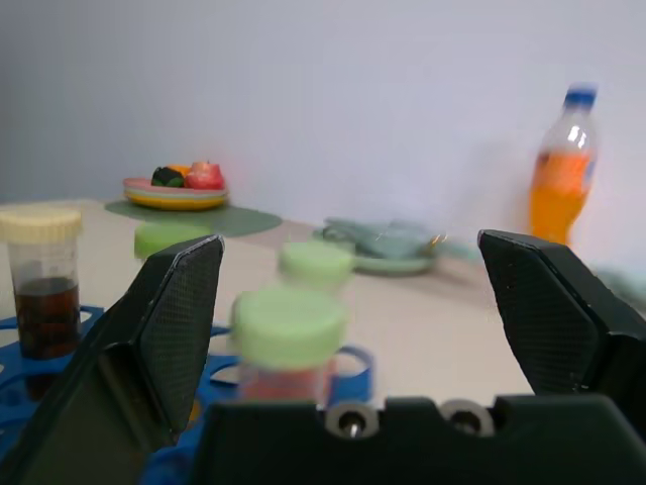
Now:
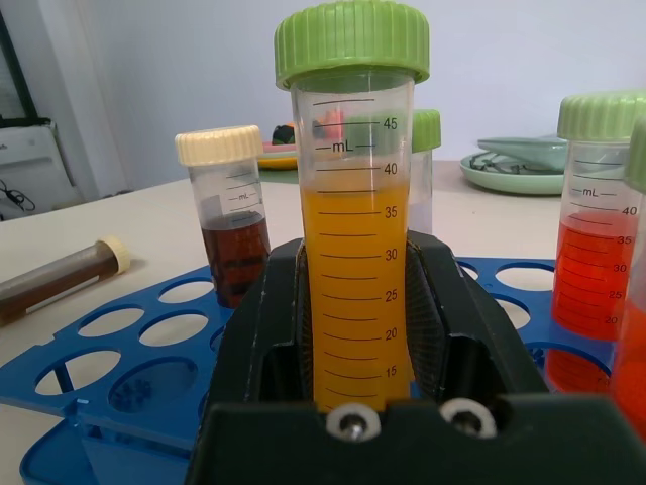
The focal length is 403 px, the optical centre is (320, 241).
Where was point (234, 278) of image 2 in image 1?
[41, 332]
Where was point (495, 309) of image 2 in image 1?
on the gripper
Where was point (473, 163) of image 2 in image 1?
[323, 235]
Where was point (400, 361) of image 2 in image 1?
hidden
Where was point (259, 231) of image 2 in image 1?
[72, 296]
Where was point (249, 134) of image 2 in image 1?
[70, 221]
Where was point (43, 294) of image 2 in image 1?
out of view
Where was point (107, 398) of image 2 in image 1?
out of view
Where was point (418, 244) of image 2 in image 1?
on the gripper
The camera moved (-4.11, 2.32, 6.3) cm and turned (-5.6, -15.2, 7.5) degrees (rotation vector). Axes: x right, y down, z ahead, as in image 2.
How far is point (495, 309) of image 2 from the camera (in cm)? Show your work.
Match in image 1: it moves with the camera, so can't triangulate
Depth ≈ 7.0 cm
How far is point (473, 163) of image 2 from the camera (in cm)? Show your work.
Match in image 1: (323, 235)
Lens distortion: small
Corrected for the turn = (323, 235) rotated by (5.6, 15.2, -7.5) degrees = (429, 187)
Parallax in x = 429 − 473 = -44 px
Pixels from centre = 429 − 320 = 109 px
Depth = (focal length × move right − pixels from centre × move ahead) ÷ parallax = (403 × (-4.11) − 109 × 6.3) ÷ (-44) = (-1656.33 − 686.7) ÷ (-44) = -2343.03 ÷ (-44) = 53.3 cm
